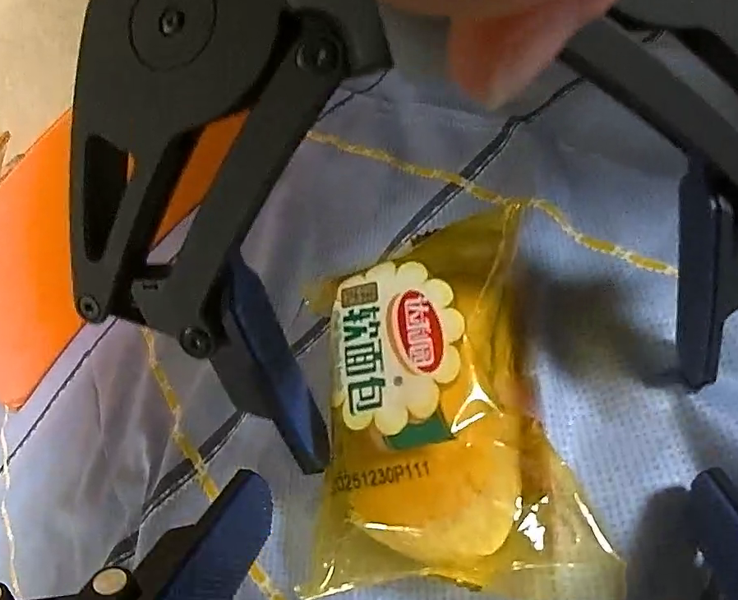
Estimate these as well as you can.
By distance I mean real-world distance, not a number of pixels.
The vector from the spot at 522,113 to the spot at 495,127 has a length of 1.6cm.
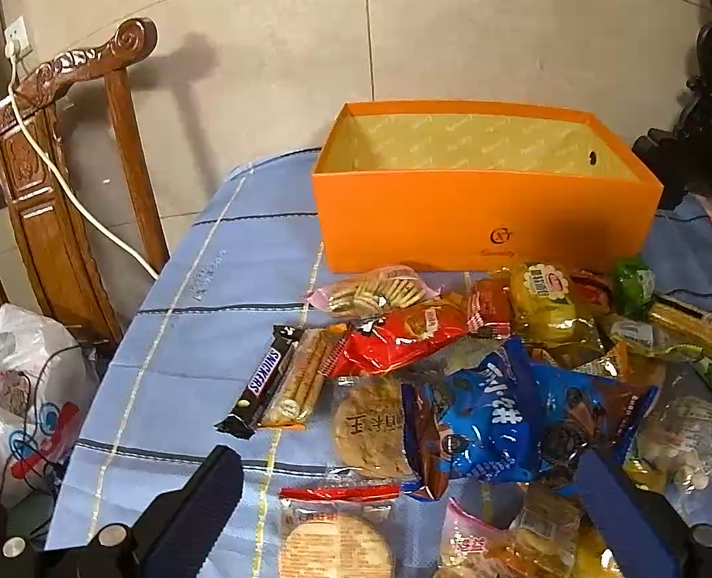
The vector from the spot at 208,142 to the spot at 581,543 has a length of 68.6cm.
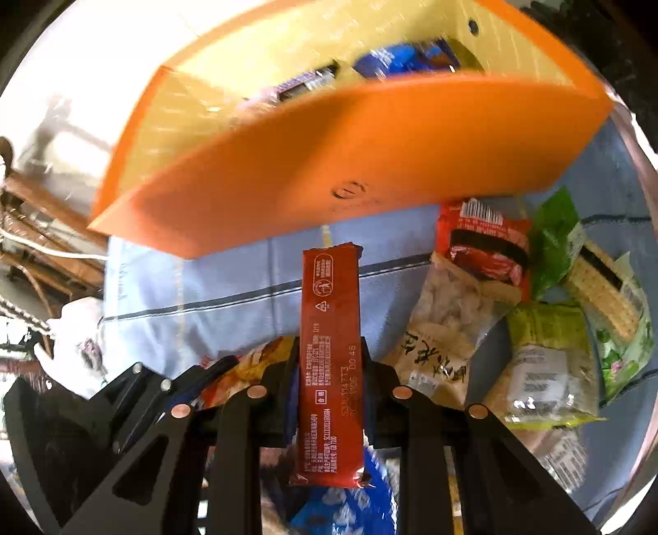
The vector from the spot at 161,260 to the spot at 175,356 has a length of 10.5cm.
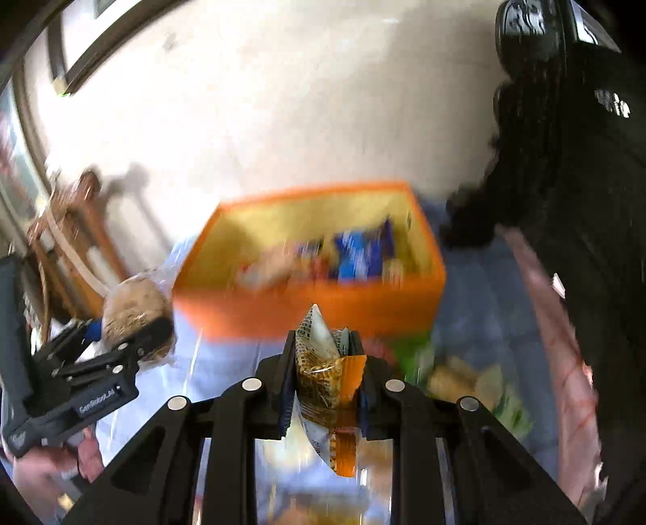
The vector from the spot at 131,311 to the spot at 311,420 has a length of 15.6cm.
